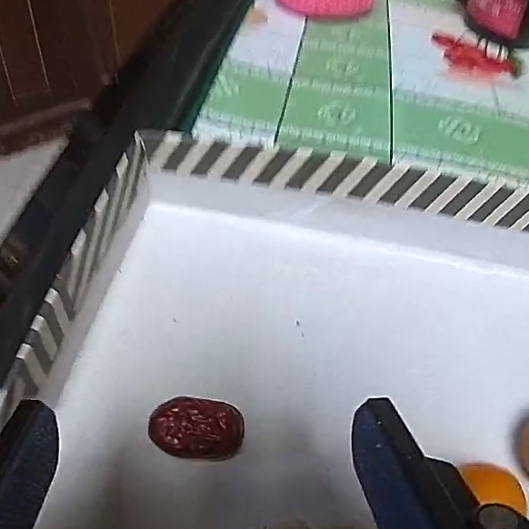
**I'd like to know the width of the date at <187, 428>. In m, please.**
I'd say 0.018 meters.

**Which object, the tray at <268, 280> or the date at <187, 428>, has more distance to the camera?**
The tray is more distant.

**Quick question, how long is the date at <187, 428>? In m, please.**
Roughly 0.029 meters at its longest.

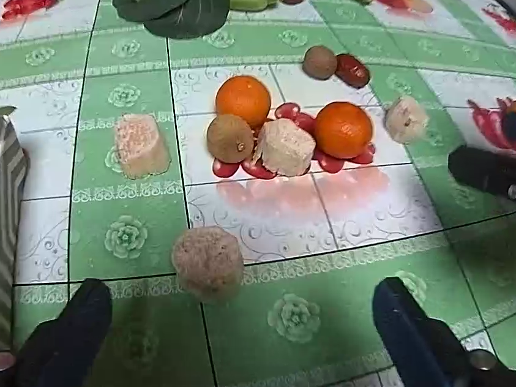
**I'd like to know the width of the brown round fruit at <230, 136>. In m, please.**
I'd say 0.023 meters.

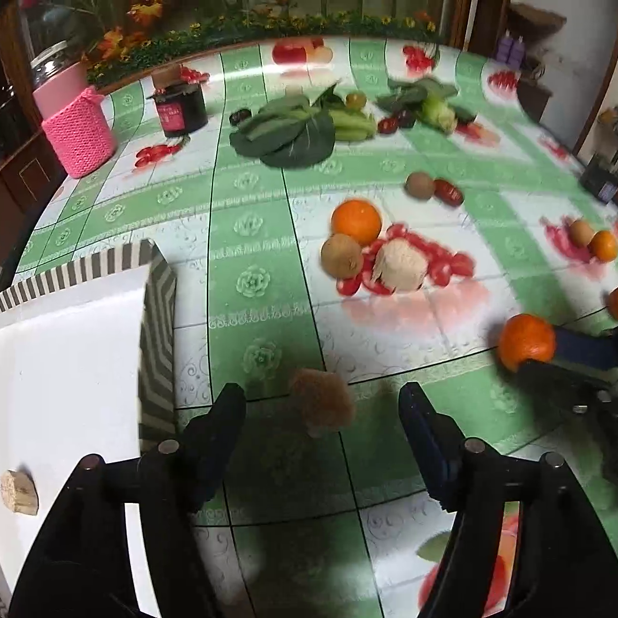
**I'd like to know the width of the round tan fruit at <342, 258>. In m, please.**
I'd say 0.023 meters.

